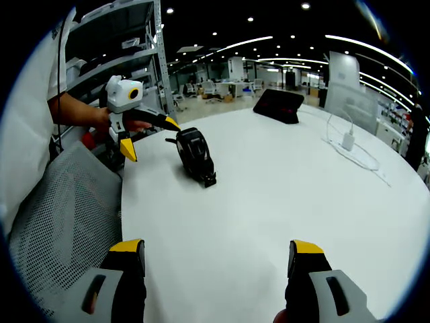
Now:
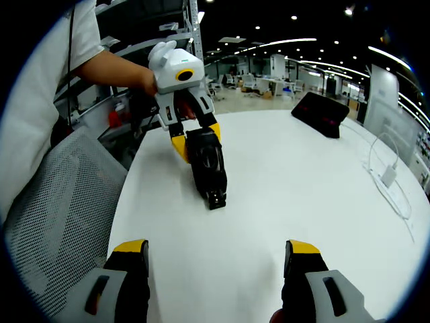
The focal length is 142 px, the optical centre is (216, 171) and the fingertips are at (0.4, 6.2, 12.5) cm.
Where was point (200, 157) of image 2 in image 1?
[192, 147]
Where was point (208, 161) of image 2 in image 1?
[199, 149]
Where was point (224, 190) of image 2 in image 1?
[212, 171]
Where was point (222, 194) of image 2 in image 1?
[212, 174]
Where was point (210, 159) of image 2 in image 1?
[200, 147]
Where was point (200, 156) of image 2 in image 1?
[192, 146]
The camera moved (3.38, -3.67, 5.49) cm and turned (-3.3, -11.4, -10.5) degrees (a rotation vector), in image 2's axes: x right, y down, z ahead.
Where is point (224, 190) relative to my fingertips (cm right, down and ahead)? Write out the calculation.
In image 1: (212, 171)
Lens distortion: small
With the camera's turn undone = (212, 171) rotated by (3.3, 11.4, 10.5) degrees = (241, 165)
Shift in y = 165 - 190 = -25 px
Pixels from centre = 165 - 171 = -6 px
Depth = (focal length * move down - pixels from centre * move ahead) / shift = (142 * (-3.67) - (-6) * 5.49) / (-25) = (-521.14 - (-32.94)) / (-25) = -488.2 / (-25) = 19.5 cm
Right of the camera = (x - centre x) * depth / focal length = (224 - 216) * 19.5 / 142 = 1.1 cm
Down from the camera = (y - centre y) * depth / focal length = (190 - 171) * 19.5 / 142 = 2.6 cm
From the fingertips = (right, down, depth) - fingertips = (1.1, 2.6, 19.5) - (0.4, 6.2, 12.5) = (0.7, -3.6, 7.0) cm
Would closing now pinch that exact spot? no
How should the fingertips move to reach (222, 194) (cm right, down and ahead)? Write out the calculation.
In image 1: (212, 174)
Lens distortion: small
With the camera's turn undone = (212, 174) rotated by (3.3, 11.4, 10.5) degrees = (241, 168)
Shift in y = 168 - 194 = -26 px
Pixels from centre = 168 - 171 = -3 px
Depth = (focal length * move down - pixels from centre * move ahead) / shift = (142 * (-3.67) - (-3) * 5.49) / (-26) = (-521.14 - (-16.47)) / (-26) = -504.67 / (-26) = 19.4 cm
Right of the camera = (x - centre x) * depth / focal length = (222 - 216) * 19.4 / 142 = 0.8 cm
Down from the camera = (y - centre y) * depth / focal length = (194 - 171) * 19.4 / 142 = 3.1 cm
From the fingertips = (right, down, depth) - fingertips = (0.8, 3.1, 19.4) - (0.4, 6.2, 12.5) = (0.4, -3.1, 6.9) cm
Would closing now pinch that exact spot? no
